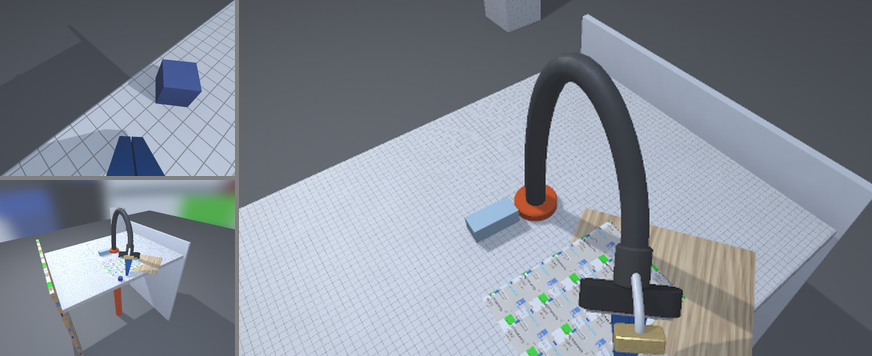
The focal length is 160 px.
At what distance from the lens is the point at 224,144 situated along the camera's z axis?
0.119m

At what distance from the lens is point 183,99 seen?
123 mm

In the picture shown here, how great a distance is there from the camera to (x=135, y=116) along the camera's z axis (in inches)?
5.07

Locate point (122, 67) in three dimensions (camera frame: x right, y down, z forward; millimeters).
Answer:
(45, -173, 1341)

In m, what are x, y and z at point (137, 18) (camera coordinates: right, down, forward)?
(0.209, -0.750, 1.697)

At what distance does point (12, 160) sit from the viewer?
959 millimetres

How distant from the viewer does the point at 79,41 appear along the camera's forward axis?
1.492m

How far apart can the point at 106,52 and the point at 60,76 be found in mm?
450

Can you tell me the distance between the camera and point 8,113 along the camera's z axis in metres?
1.111

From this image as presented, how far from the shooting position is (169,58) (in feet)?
0.528

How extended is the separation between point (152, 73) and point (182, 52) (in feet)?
0.146

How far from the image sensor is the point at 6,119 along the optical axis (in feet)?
3.570

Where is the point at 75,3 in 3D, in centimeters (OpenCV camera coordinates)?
(-48.8, -98.6, 182.5)

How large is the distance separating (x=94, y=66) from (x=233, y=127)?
1267 mm

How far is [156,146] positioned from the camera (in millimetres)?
117
